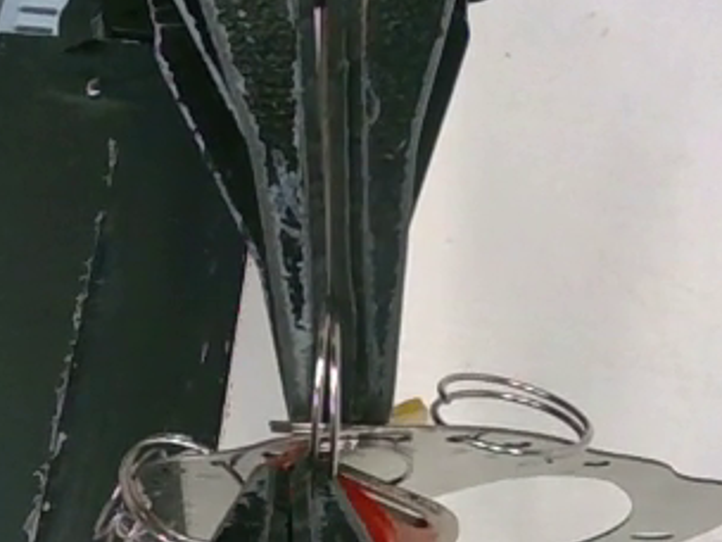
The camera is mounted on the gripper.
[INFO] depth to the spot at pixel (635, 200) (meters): 0.45
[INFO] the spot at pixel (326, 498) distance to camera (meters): 0.12
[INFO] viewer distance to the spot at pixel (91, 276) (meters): 0.41
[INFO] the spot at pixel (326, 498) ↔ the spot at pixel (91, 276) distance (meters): 0.31
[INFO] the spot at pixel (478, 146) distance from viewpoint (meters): 0.46
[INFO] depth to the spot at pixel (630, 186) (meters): 0.45
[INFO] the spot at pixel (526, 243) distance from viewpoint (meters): 0.44
